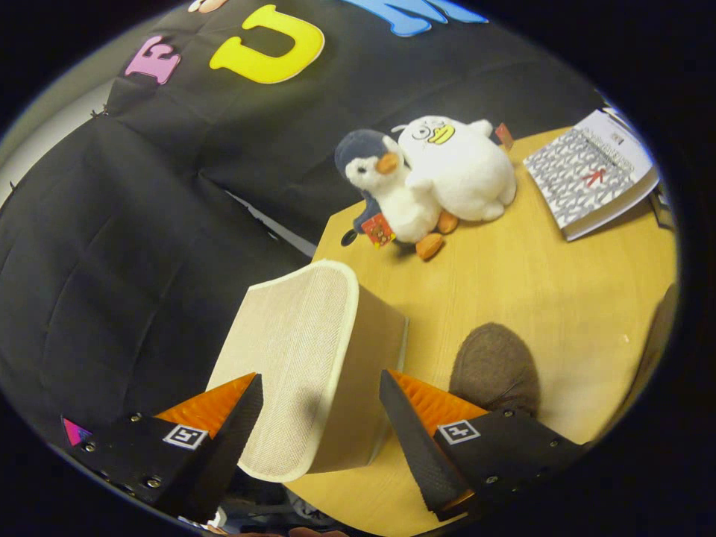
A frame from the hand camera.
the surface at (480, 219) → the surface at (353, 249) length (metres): 0.321
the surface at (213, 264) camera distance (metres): 0.799
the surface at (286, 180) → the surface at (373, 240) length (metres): 0.568
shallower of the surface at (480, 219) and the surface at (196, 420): surface at (196, 420)
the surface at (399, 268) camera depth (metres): 0.430
